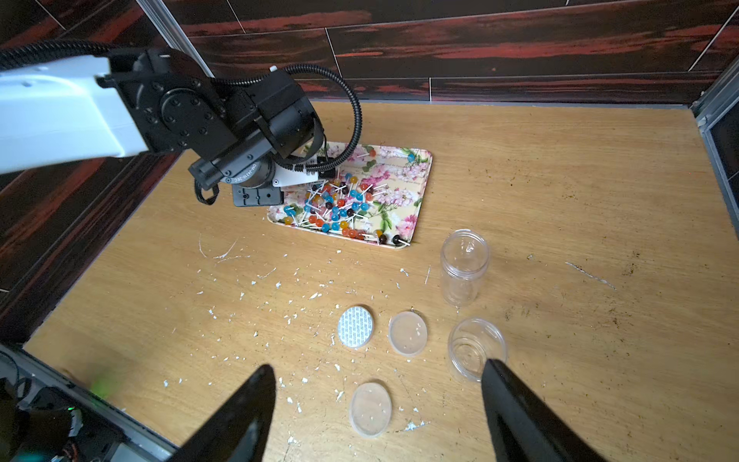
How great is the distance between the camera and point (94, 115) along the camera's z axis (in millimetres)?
192

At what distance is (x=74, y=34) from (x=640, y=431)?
111.5 cm

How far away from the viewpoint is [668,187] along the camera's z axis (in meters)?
0.393

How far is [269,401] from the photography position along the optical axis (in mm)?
93

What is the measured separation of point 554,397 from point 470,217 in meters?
0.248

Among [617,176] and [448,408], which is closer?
[448,408]

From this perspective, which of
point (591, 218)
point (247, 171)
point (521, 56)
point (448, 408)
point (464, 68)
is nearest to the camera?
point (247, 171)

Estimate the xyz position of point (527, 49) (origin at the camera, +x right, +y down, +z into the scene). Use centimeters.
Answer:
(28.2, -30.8, 47.5)

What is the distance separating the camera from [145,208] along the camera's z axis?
24.56 inches

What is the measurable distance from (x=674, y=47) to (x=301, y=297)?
2.332 feet

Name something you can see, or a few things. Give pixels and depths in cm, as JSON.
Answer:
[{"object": "candies", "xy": [340, 204], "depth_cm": 49.9}, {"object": "flowered tray", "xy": [416, 176], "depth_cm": 49.8}]

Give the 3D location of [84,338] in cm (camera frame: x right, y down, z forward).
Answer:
(-53.9, 18.9, 47.8)

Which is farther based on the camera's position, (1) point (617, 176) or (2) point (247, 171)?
(1) point (617, 176)

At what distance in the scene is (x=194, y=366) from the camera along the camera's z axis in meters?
0.410

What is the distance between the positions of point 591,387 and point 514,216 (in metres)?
0.227

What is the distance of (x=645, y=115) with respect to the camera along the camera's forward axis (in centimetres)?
45.5

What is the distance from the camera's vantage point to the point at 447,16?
473mm

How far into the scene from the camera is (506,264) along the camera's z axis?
388 millimetres
